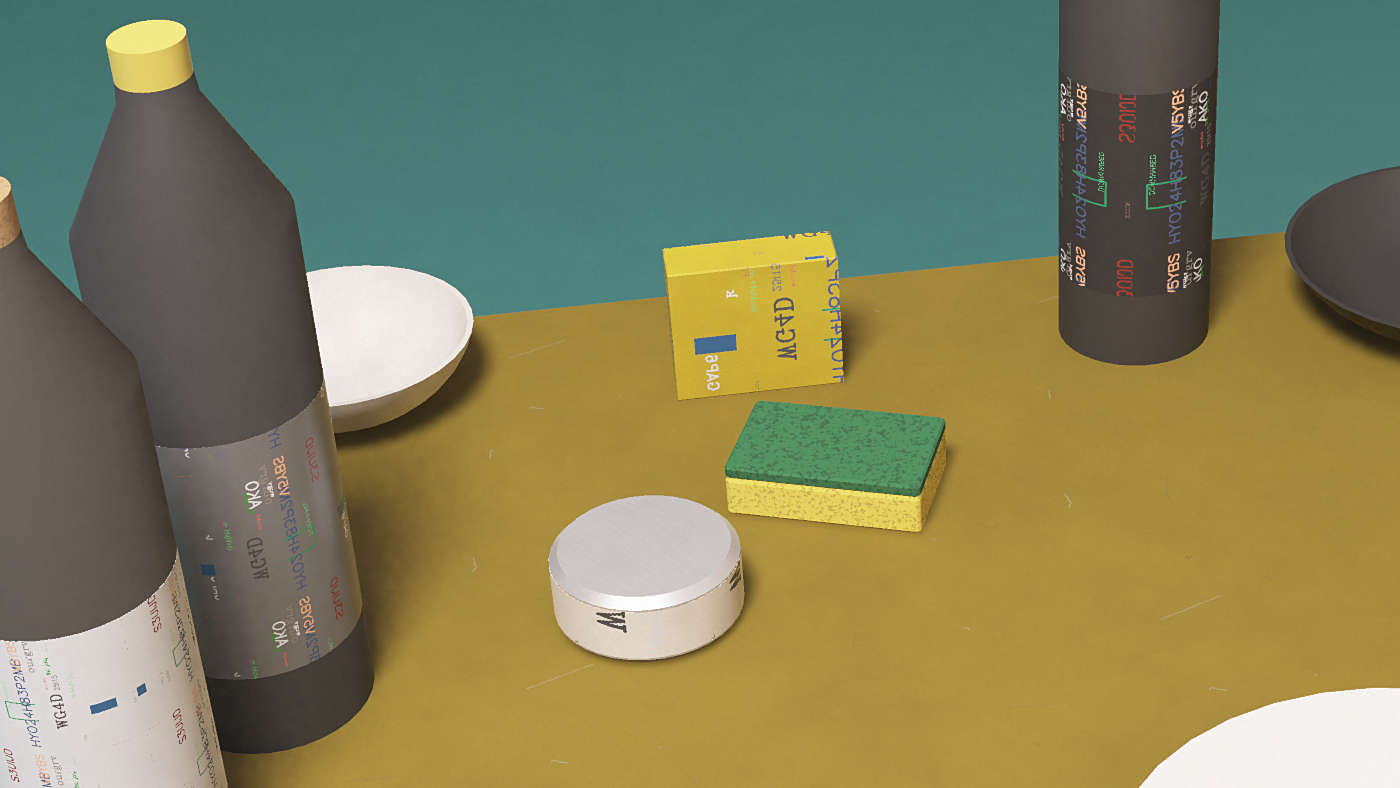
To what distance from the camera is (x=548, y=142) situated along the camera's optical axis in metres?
2.955

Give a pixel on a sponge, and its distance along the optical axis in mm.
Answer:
(836, 466), 1242 mm

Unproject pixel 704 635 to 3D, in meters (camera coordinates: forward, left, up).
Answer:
(1.169, -0.002, -0.105)

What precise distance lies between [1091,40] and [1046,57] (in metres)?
1.810

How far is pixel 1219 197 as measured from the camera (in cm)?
274.3

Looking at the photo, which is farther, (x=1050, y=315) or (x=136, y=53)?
(x=1050, y=315)

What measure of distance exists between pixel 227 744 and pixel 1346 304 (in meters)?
0.605

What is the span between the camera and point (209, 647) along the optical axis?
3.637 ft

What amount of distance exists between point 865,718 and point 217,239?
13.27 inches

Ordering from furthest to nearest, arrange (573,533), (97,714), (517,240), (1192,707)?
(517,240), (573,533), (1192,707), (97,714)

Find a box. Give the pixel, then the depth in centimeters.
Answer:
(754, 315), 132.7 centimeters

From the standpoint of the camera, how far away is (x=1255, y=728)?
1077 millimetres

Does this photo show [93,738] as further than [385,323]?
No

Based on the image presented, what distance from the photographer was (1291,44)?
303.2cm

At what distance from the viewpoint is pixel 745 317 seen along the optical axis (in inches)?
52.23

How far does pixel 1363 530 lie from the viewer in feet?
3.989

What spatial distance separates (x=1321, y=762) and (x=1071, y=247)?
0.350 meters

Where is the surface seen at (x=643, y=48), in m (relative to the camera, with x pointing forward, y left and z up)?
(3.145, 0.066, 0.404)

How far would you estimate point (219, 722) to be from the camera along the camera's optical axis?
113.1cm
